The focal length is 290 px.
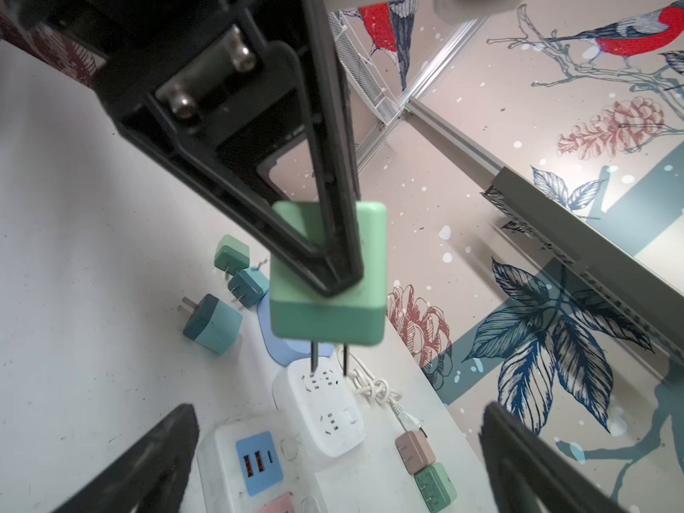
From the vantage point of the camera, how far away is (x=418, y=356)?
2.279 feet

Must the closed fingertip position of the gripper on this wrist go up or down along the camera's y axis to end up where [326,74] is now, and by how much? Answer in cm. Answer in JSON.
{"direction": "up", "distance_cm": 9.2}

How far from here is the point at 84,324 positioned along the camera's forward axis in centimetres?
22.1

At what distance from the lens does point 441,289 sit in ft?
2.316

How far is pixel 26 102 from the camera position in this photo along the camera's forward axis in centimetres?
33.3

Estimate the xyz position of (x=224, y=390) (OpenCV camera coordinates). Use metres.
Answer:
(-0.110, 0.116, 0.270)

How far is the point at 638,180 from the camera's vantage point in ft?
1.800

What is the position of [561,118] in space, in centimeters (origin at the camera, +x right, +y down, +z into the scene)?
(48.9, -28.9, 63.9)

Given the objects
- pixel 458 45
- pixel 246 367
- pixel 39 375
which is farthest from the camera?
pixel 458 45

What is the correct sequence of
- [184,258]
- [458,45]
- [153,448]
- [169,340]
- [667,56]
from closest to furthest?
[153,448], [169,340], [184,258], [667,56], [458,45]

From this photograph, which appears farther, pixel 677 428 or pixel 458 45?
pixel 458 45

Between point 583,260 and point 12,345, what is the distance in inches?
24.74

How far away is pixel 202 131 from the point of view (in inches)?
3.29

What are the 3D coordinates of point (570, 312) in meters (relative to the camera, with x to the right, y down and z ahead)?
(0.444, 0.101, 0.563)

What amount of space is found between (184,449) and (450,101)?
905 millimetres

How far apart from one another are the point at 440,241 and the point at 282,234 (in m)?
0.699

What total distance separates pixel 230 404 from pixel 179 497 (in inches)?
7.76

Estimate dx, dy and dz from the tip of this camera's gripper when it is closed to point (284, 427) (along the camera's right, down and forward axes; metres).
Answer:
(-0.048, 0.089, 0.155)

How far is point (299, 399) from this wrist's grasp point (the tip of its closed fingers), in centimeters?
21.2

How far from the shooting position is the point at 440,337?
681mm

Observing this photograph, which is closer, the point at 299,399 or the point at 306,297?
the point at 306,297

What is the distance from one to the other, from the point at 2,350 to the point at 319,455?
0.789ft

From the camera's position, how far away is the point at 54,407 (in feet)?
0.584

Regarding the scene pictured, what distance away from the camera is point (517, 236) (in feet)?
2.106

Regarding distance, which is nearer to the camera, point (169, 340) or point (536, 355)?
point (169, 340)

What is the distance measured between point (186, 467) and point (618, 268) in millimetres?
543

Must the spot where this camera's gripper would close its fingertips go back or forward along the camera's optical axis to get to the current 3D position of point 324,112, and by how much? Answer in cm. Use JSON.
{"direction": "back", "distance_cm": 1.9}
